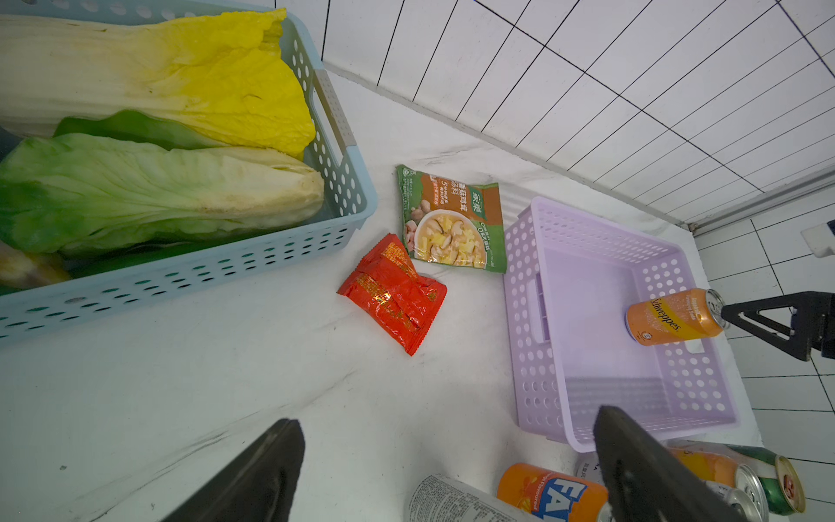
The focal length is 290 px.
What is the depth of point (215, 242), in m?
0.227
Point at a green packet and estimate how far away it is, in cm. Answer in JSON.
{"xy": [453, 231], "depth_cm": 37.2}
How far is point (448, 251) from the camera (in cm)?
36.0
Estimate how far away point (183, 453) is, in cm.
21.0
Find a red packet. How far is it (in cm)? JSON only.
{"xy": [401, 298], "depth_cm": 30.2}
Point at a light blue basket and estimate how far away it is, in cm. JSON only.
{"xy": [297, 243], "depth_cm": 24.1}
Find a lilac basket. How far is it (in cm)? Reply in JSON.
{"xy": [584, 267], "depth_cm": 47.9}
